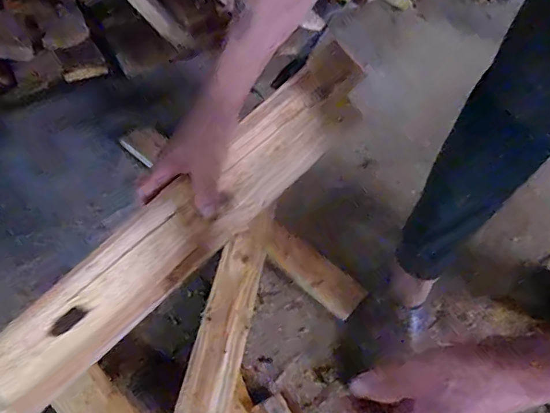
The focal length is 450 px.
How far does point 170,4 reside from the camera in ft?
2.19

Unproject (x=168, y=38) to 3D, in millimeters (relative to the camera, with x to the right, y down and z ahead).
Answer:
(-168, -263, 698)

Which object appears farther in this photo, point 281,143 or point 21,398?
point 281,143

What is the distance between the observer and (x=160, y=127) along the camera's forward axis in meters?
0.79

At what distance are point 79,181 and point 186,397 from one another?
418mm

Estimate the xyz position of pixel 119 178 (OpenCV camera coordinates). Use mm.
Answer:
(-275, -50, 779)

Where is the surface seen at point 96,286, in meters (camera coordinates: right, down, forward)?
(-0.156, 0.069, 0.383)

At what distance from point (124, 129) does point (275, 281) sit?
0.37m

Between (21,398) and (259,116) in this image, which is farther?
(259,116)

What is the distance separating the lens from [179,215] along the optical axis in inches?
16.83

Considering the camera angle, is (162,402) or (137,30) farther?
(137,30)

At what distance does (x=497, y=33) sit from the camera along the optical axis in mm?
1276

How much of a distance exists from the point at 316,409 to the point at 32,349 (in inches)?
14.00

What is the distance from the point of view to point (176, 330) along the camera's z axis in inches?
23.84

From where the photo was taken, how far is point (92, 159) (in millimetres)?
743

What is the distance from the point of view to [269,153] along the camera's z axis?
1.586 ft

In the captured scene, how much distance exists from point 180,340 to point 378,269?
0.986ft

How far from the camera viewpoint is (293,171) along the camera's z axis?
50.9cm

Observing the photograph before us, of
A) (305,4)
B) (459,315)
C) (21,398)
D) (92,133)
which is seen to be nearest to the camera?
(21,398)

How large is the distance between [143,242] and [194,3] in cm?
44.3

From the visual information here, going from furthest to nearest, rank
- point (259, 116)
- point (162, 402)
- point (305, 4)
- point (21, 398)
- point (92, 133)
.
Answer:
1. point (92, 133)
2. point (162, 402)
3. point (259, 116)
4. point (305, 4)
5. point (21, 398)

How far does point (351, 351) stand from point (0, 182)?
0.58 meters

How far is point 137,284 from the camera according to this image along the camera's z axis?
398 millimetres
